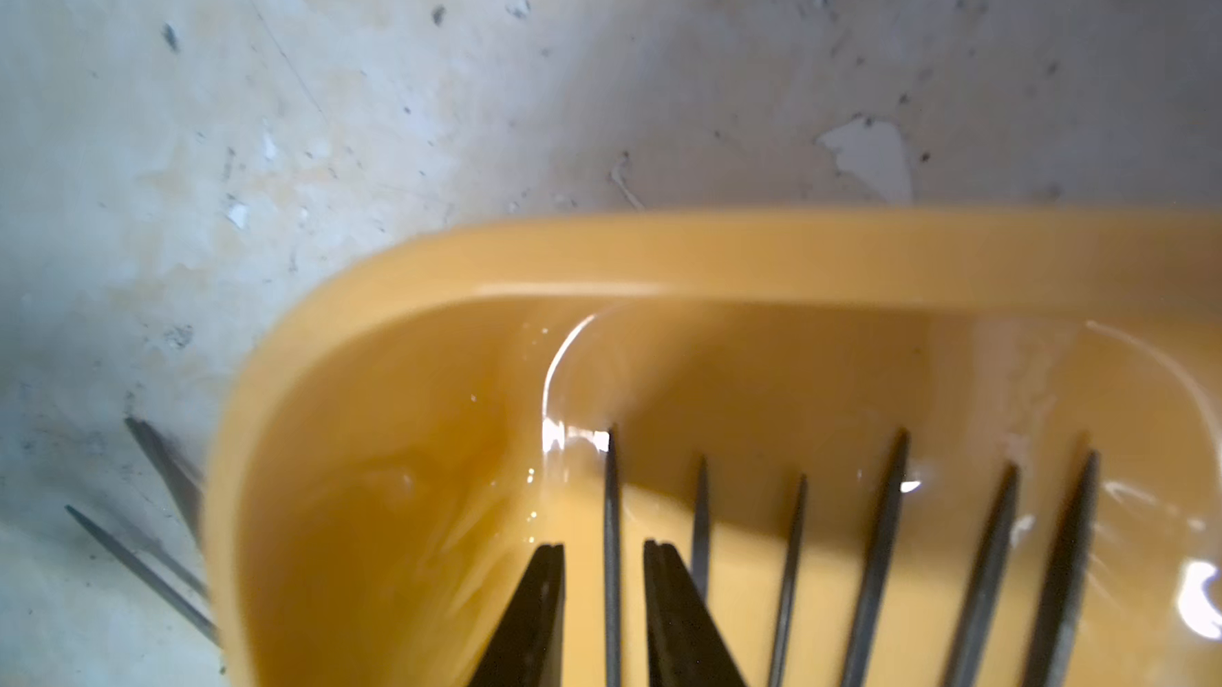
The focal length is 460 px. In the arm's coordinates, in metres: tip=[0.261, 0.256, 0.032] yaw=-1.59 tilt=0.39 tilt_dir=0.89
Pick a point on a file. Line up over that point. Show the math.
File: pixel (612, 491)
Going straight down, the gripper lands at: (591, 571)
Error right in the image ≈ -0.001 m
Error up in the image ≈ 0.005 m
Image right, in the arm's axes = (cos(yaw), sin(yaw)) = (cos(-1.59), sin(-1.59)) = (-0.019, -1.000)
Image up, in the arm's axes = (-sin(yaw), cos(yaw)) = (1.000, -0.019)
Move = error right · image right + error up · image up = -0.001 · (-0.019, -1.000) + 0.005 · (1.000, -0.019) = (0.005, 0.001) m
Target = tip + move = (0.261, 0.256) + (0.005, 0.001) = (0.266, 0.257) m
Distance to move = √(0.005² + 0.001²) = 0.005 m
Lined up before moving (within 0.02 m)? 0.005 < 0.02, so yes
